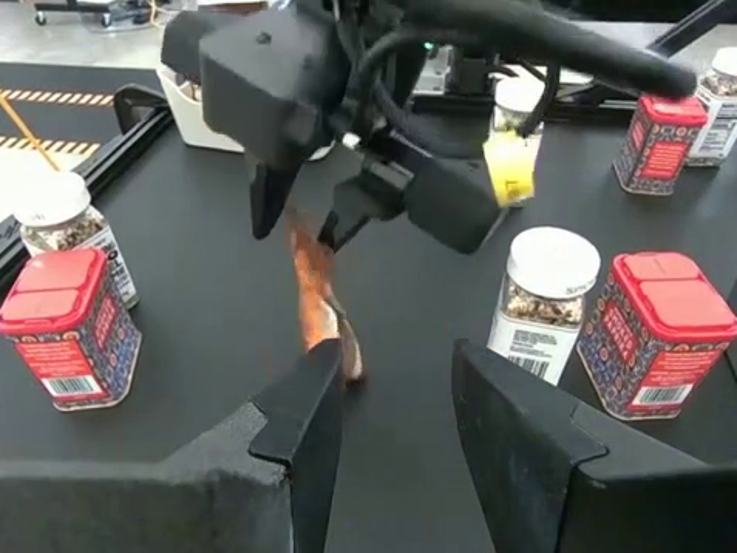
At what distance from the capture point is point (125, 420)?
1.003 ft

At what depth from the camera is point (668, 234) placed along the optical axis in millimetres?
451

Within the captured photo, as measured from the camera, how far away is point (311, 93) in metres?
0.17

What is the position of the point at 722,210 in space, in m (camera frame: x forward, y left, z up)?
(0.478, -0.331, 0.061)

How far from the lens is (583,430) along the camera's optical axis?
2.61 inches

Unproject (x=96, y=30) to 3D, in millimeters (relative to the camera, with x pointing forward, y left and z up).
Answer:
(3734, 2080, 1885)

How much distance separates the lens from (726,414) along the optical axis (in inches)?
12.36

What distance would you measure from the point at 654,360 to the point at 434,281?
0.17m

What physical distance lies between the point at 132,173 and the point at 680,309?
506 millimetres

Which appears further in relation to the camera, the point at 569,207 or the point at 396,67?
the point at 569,207

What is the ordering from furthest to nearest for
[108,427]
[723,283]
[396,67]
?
[723,283] → [108,427] → [396,67]

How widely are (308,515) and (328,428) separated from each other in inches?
0.61

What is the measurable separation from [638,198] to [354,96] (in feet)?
1.34

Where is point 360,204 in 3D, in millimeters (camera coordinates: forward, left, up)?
(233, 4, 33)

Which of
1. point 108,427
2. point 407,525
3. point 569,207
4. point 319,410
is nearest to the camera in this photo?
point 319,410

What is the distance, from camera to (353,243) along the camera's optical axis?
0.44 meters

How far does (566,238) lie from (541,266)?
2.6cm

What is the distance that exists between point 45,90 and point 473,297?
3.39 meters

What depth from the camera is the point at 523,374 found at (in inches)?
3.38

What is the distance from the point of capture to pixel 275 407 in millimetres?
73

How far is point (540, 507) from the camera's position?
0.222ft

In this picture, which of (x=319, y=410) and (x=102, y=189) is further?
(x=102, y=189)

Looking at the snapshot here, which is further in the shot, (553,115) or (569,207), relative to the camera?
(553,115)
